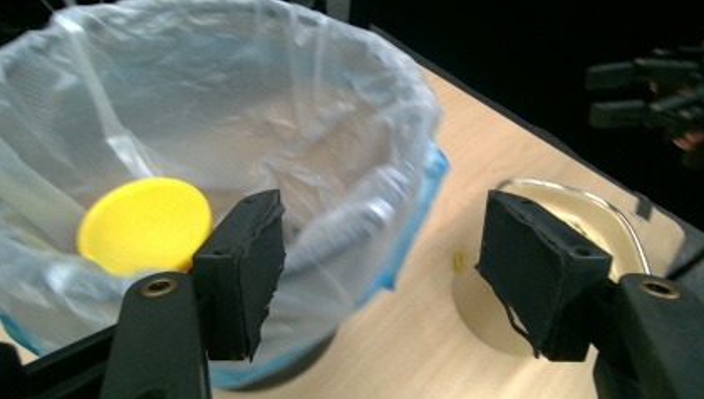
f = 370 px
In terms of distance to the camera, between the point at 163,49 and the point at 600,185 the larger belongs to the point at 600,185.
The point at 600,185 lies at a distance from the point at 163,49 of about 62.4cm.
Comparing the point at 451,317 and the point at 255,52, the smaller distance from the camera belongs to the point at 255,52.
The point at 255,52 and the point at 445,96 sit about 48.9cm from each other.
Measured point to point, the point at 451,317 and the point at 356,121 are 26.5cm apart.
